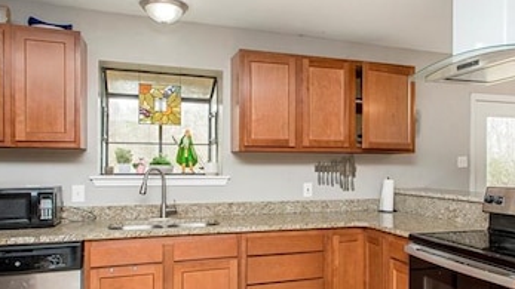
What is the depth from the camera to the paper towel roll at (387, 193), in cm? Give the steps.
Edges: (387, 177), (386, 212)
Actual size parallel to the image plane ≈ 29.6 cm
Size in the image = √((387 − 386)² + (212 − 177)²) = 35 px
Focal length ≈ 440 px
Distance = focal length × actual size ÷ size in the image = 440 × 29.6 ÷ 35 = 372.1 cm
